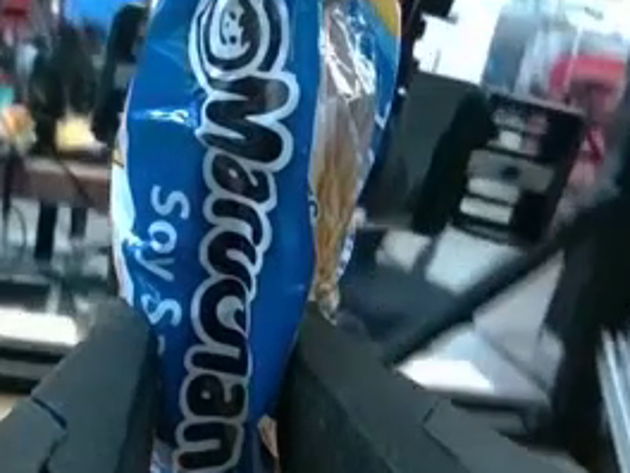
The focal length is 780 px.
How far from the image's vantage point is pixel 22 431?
64 mm

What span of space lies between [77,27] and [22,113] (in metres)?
0.239

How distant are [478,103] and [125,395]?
0.259m

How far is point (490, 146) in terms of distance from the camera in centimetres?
32.2

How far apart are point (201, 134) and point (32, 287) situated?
2.603 meters

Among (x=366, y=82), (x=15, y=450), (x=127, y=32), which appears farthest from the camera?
(x=127, y=32)

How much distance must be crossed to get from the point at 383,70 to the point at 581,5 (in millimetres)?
5204

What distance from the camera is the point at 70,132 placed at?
68.51 inches

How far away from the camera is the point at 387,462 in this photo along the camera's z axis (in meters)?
0.072

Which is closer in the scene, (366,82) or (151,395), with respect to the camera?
(151,395)

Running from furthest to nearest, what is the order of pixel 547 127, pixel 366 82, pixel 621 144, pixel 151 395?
pixel 621 144
pixel 547 127
pixel 366 82
pixel 151 395

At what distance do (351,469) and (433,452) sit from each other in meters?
0.014

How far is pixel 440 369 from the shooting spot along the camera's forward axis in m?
0.821

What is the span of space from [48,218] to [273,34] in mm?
3065

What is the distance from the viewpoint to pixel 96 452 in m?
0.063

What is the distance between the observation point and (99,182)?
4.976 feet

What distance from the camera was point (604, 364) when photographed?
71.9 centimetres

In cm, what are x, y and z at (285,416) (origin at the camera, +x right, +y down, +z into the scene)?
(-0.4, 2.2, 9.9)

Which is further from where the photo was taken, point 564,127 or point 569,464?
point 569,464

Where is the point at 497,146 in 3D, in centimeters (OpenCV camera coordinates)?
(6.9, -3.6, 32.4)

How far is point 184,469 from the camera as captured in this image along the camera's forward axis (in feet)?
0.312

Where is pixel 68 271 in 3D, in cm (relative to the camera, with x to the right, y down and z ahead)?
(-90.0, 12.9, 272.7)

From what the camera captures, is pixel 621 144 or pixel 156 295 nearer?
pixel 156 295
